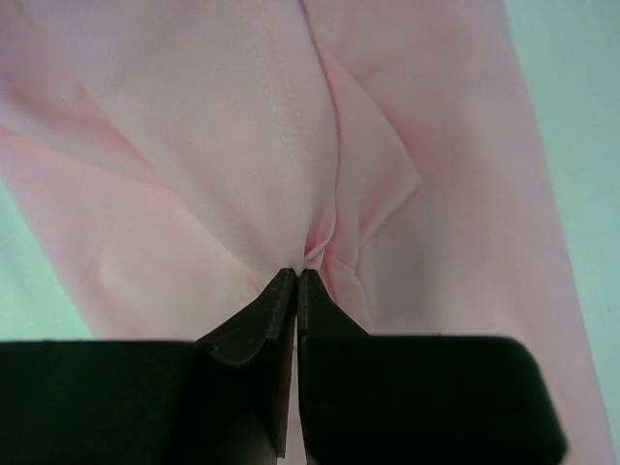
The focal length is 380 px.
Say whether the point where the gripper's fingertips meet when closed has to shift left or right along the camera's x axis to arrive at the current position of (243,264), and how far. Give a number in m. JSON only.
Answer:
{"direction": "left", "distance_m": 0.024}

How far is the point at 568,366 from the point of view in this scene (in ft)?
0.597

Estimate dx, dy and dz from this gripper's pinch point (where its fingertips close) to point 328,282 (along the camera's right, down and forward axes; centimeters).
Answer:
(1.4, 0.4, 2.1)

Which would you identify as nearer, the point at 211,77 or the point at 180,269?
the point at 211,77

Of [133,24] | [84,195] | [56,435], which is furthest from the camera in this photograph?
[84,195]

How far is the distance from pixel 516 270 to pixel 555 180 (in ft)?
0.137

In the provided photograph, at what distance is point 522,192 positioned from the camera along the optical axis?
161mm

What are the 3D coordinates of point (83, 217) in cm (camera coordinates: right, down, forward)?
(-10.3, -0.9, 17.5)

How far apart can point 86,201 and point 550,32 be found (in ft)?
0.670

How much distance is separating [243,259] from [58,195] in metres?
0.089

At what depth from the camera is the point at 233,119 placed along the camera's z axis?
5.98 inches

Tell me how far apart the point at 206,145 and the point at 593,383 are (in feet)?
0.696

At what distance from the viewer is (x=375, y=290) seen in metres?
0.173

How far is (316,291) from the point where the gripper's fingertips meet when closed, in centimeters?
3.0

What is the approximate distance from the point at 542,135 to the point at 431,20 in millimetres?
64

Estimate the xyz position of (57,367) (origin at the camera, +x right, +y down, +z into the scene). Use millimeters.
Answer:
(-23, 12, 35)

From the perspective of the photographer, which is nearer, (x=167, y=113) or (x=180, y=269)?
(x=167, y=113)

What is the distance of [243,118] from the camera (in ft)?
0.497

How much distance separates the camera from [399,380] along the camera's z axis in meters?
0.033

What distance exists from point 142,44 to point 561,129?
16.8 centimetres

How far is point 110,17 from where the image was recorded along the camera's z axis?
14.3cm

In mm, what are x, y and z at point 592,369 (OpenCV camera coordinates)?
(137, 64, 183)

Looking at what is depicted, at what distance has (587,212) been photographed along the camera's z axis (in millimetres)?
162

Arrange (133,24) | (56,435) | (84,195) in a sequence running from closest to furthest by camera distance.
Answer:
(56,435) → (133,24) → (84,195)

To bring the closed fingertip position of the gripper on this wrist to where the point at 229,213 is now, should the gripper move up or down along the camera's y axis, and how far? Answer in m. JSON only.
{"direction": "up", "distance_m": 0.026}

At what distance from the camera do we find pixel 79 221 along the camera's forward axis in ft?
0.575
